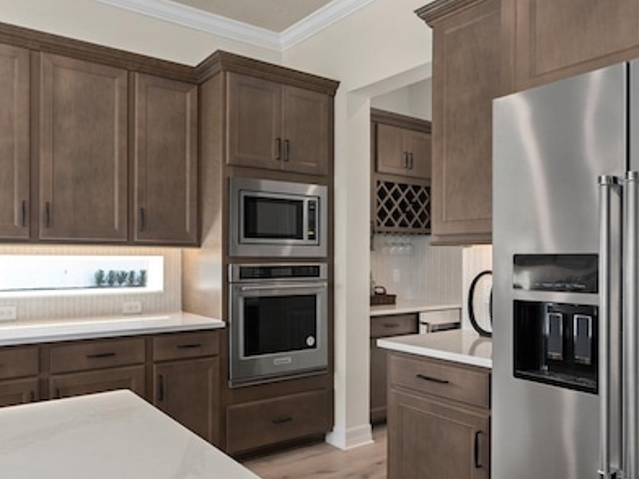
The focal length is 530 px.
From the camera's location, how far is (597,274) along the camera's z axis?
1.64m

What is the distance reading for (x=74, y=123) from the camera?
2.94m

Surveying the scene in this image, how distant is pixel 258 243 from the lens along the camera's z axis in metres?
3.35

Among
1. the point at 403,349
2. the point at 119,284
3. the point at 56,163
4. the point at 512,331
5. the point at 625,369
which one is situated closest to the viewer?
the point at 625,369

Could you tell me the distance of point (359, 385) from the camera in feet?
12.4

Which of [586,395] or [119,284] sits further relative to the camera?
[119,284]

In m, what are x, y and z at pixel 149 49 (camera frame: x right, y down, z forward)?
(-1.18, -1.31, 3.60)

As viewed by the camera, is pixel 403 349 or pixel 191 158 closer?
pixel 403 349

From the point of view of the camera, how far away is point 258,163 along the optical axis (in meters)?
3.38

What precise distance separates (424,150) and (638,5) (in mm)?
3067

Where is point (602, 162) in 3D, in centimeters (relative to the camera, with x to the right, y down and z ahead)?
(80, -22, 164)

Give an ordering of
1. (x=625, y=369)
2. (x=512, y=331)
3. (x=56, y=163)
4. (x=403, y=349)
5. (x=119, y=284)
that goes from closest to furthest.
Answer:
(x=625, y=369)
(x=512, y=331)
(x=403, y=349)
(x=56, y=163)
(x=119, y=284)

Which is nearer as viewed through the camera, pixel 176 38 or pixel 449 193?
pixel 449 193

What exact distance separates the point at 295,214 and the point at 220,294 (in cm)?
74

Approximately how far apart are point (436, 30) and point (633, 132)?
1.30 metres

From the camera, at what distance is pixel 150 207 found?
324cm

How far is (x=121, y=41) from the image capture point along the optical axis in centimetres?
348

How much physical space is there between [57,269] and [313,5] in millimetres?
2482

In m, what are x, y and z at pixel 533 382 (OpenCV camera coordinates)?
(0.68, 0.46, 1.79)

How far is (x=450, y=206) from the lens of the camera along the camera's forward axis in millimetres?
2494

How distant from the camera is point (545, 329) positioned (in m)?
1.79

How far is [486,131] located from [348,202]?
4.86 feet

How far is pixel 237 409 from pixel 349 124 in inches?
80.8
